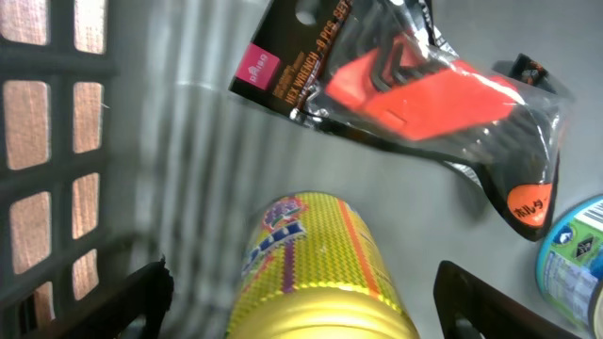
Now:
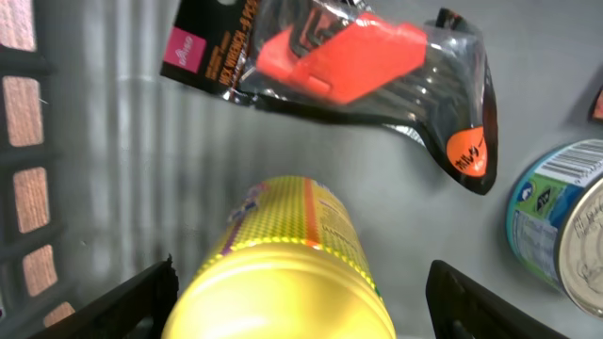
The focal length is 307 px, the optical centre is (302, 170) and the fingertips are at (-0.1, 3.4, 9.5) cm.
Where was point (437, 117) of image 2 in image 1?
[505, 165]
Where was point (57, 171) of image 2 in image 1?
[108, 175]
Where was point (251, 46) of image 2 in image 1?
[324, 69]
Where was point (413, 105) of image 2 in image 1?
[481, 150]
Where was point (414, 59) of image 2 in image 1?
[500, 112]
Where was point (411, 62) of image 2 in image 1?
[496, 114]
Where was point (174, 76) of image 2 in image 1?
[242, 92]
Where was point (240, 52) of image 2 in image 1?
[311, 73]
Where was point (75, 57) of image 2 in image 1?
[137, 59]
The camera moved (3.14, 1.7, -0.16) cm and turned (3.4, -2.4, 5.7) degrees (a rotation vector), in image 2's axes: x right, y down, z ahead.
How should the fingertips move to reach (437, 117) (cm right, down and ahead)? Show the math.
Same point in image 1: (505, 165)
Lens distortion: small
Corrected for the turn = (505, 165) rotated by (-3.4, 2.4, -5.7) degrees = (523, 162)
Parallax in x = 523 - 437 = 86 px
Pixels from centre = 523 - 302 = 221 px
Depth = (focal length × move right - pixels from centre × move ahead) / parallax = (307 × 3.14 - 221 × (-0.16)) / 86 = (963.98 - (-35.36)) / 86 = 999.34 / 86 = 11.6 cm
Right of the camera = (x - centre x) × depth / focal length = (437 - 302) × 11.6 / 307 = 5.1 cm
Down from the camera = (y - centre y) × depth / focal length = (117 - 170) × 11.6 / 307 = -2.0 cm
From the fingertips = (right, down, depth) - fingertips = (5.1, -2.0, 11.6) - (-0.1, 3.4, 9.5) = (5.2, -5.4, 2.1) cm
Between the fingers? no
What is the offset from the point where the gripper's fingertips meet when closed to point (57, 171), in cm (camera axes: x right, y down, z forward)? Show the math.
Same point in image 1: (108, 175)
Lens distortion: small
Corrected for the turn = (108, 175) rotated by (-3.4, 2.4, -5.7) degrees = (127, 211)
Parallax in x = 127 - 57 = 70 px
Pixels from centre = 127 - 302 = -175 px
Depth = (focal length × move right - pixels from centre × move ahead) / parallax = (307 × 3.14 - (-175) × (-0.16)) / 70 = (963.98 - 28) / 70 = 935.98 / 70 = 13.4 cm
Right of the camera = (x - centre x) × depth / focal length = (57 - 302) × 13.4 / 307 = -10.7 cm
Down from the camera = (y - centre y) × depth / focal length = (171 - 170) × 13.4 / 307 = 0.0 cm
From the fingertips = (right, down, depth) - fingertips = (-10.7, 0.0, 13.4) - (-0.1, 3.4, 9.5) = (-10.6, -3.4, 3.9) cm
Between the fingers? no
